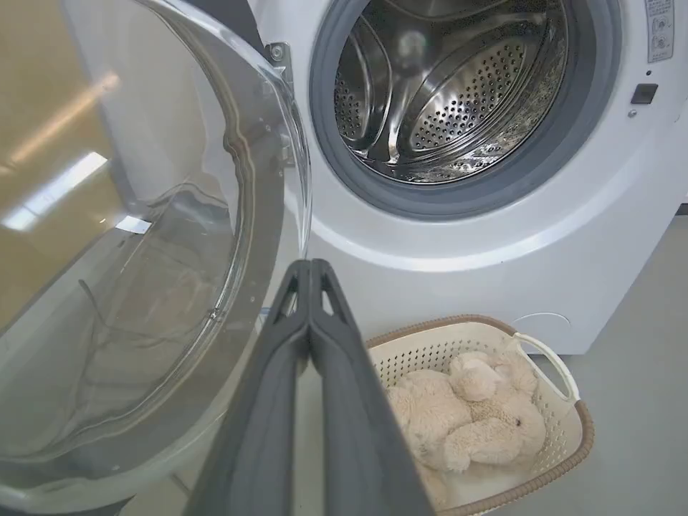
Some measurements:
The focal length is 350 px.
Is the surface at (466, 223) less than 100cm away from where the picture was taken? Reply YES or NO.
YES

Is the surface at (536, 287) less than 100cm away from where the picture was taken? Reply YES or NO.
YES

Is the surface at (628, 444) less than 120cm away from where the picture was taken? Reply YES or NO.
YES

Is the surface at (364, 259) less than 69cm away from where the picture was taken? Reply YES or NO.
YES

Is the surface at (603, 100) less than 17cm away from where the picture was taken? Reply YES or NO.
NO

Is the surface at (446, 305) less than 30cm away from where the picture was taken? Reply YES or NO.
NO

